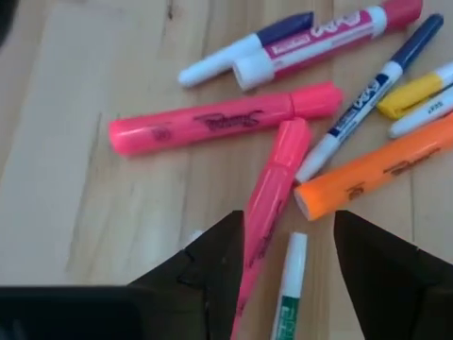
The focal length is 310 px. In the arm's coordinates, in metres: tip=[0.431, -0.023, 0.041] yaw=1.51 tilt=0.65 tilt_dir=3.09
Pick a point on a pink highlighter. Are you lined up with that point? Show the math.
Pink highlighter: at (145, 133)
Spot straight below the gripper: (286, 238)
Gap right in the image: about -0.070 m
Gap up in the image: about 0.052 m
Image right, in the arm's axes = (cos(yaw), sin(yaw)) = (cos(1.51), sin(1.51)) = (0.061, 0.998)
Image up, in the arm's axes = (-sin(yaw), cos(yaw)) = (-0.998, 0.061)
Move = gap right * image right + gap up * image up = -0.070 * (0.061, 0.998) + 0.052 * (-0.998, 0.061) = (-0.056, -0.067) m
Goal = tip + move = (0.431, -0.023) + (-0.056, -0.067) = (0.375, -0.090) m
Distance to move = sqrt((-0.056)^2 + (-0.067)^2) = 0.087 m
Lined up (within 0.02 m)? 0.087 >= 0.02, so no
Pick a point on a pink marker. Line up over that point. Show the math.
Pink marker: at (310, 46)
Spot straight below the gripper: (286, 238)
Gap right in the image: about 0.015 m
Gap up in the image: about 0.104 m
Image right, in the arm's axes = (cos(yaw), sin(yaw)) = (cos(1.51), sin(1.51)) = (0.061, 0.998)
Image up, in the arm's axes = (-sin(yaw), cos(yaw)) = (-0.998, 0.061)
Move = gap right * image right + gap up * image up = 0.015 * (0.061, 0.998) + 0.104 * (-0.998, 0.061) = (-0.103, 0.021) m
Goal = tip + move = (0.431, -0.023) + (-0.103, 0.021) = (0.328, -0.002) m
Distance to move = sqrt((-0.103)^2 + 0.021^2) = 0.105 m
Lined up already (within 0.02 m)? 0.105 >= 0.02, so no
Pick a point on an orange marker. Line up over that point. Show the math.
Orange marker: at (322, 195)
Spot straight below the gripper: (286, 238)
Gap right in the image: about 0.018 m
Gap up in the image: about 0.020 m
Image right, in the arm's axes = (cos(yaw), sin(yaw)) = (cos(1.51), sin(1.51)) = (0.061, 0.998)
Image up, in the arm's axes = (-sin(yaw), cos(yaw)) = (-0.998, 0.061)
Move = gap right * image right + gap up * image up = 0.018 * (0.061, 0.998) + 0.020 * (-0.998, 0.061) = (-0.019, 0.019) m
Goal = tip + move = (0.431, -0.023) + (-0.019, 0.019) = (0.412, -0.004) m
Distance to move = sqrt((-0.019)^2 + 0.019^2) = 0.027 m
Lined up already (within 0.02 m)? 0.027 >= 0.02, so no
